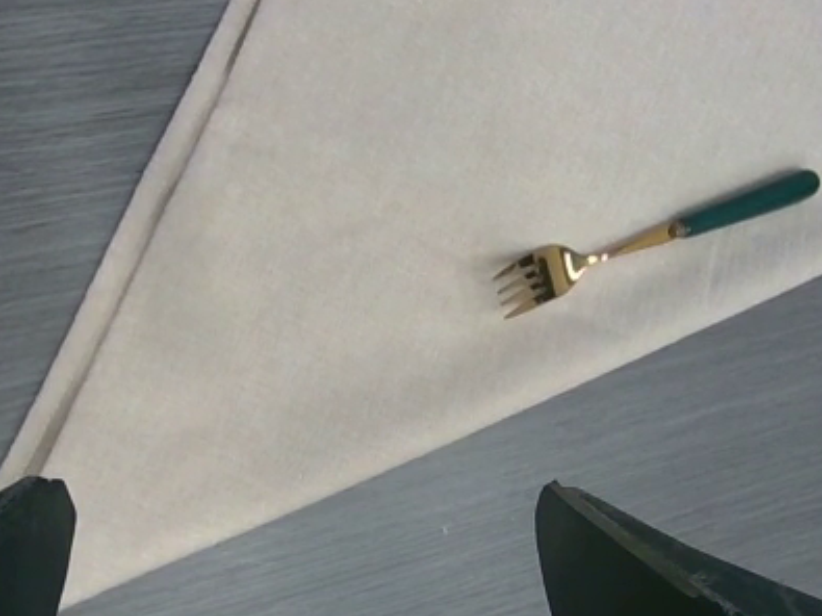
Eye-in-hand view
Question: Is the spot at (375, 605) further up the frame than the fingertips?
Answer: No.

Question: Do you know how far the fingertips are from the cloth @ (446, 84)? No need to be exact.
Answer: The cloth @ (446, 84) is 10 inches away.

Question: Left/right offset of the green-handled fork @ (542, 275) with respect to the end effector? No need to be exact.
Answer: From here, 4 inches right.

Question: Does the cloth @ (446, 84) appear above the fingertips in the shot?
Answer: Yes.

